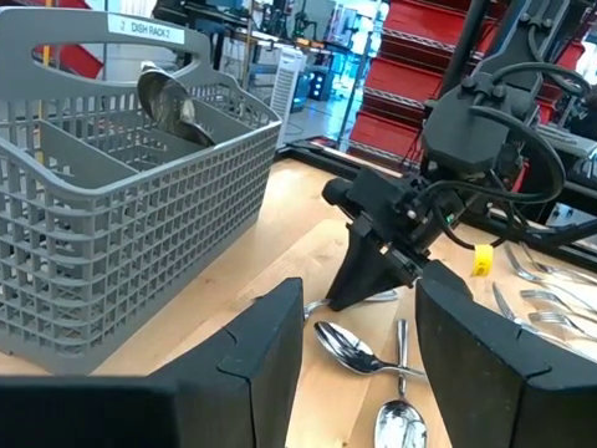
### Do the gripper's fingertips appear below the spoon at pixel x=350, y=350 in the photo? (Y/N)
N

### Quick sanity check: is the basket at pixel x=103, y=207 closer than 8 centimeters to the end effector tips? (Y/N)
N

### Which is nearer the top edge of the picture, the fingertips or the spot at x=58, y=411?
the fingertips

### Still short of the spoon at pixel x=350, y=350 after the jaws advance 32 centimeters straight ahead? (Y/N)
N

